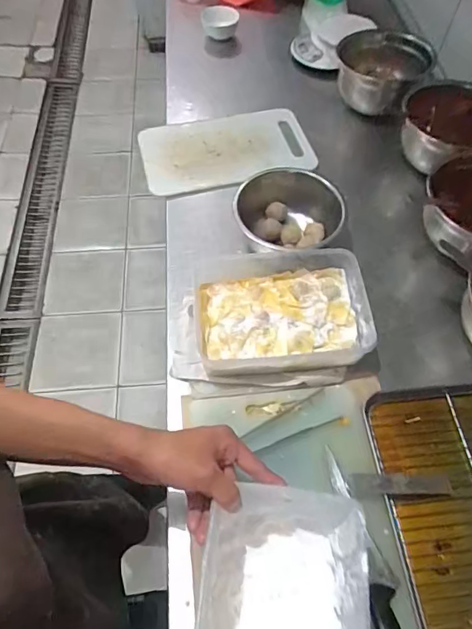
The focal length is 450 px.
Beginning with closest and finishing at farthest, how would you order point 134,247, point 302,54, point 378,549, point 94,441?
point 94,441 → point 378,549 → point 302,54 → point 134,247

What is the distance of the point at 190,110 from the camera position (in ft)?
3.21

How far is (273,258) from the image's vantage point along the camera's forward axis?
0.67m

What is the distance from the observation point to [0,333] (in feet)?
5.42

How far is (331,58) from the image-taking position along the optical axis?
101.9cm

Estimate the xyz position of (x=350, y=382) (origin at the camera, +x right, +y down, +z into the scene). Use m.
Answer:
(0.159, 0.095, 0.623)

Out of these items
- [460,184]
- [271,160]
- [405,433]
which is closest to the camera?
[405,433]

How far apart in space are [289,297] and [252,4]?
971 mm

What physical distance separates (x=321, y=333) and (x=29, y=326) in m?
1.34

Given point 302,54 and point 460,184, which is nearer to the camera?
point 460,184

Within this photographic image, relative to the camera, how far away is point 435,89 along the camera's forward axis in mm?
802

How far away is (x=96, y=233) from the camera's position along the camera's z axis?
6.500 ft

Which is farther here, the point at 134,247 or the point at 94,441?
the point at 134,247

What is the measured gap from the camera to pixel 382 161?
907 mm

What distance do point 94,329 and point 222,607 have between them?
4.357 ft

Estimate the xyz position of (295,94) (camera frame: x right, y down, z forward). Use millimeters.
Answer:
(144, -531, 1085)

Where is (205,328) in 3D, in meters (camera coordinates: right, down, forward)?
(-0.044, 0.020, 0.645)

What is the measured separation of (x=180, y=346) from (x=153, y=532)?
84.5cm

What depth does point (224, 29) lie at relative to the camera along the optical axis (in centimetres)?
107.1

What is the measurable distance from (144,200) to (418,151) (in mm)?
1351

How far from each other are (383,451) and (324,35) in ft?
3.05

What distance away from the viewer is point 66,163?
2.10 metres

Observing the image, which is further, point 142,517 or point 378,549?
point 142,517
